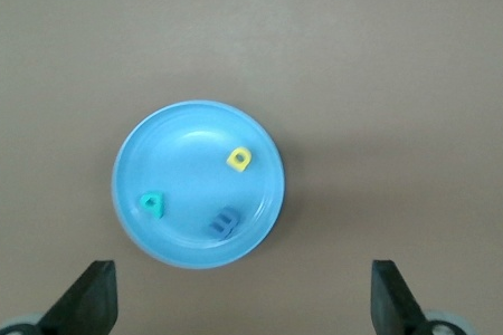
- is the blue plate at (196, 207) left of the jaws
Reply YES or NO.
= YES
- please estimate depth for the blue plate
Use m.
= 0.524
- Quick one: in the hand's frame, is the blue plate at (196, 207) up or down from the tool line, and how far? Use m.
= down by 0.091
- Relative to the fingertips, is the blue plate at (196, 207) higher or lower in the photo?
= higher
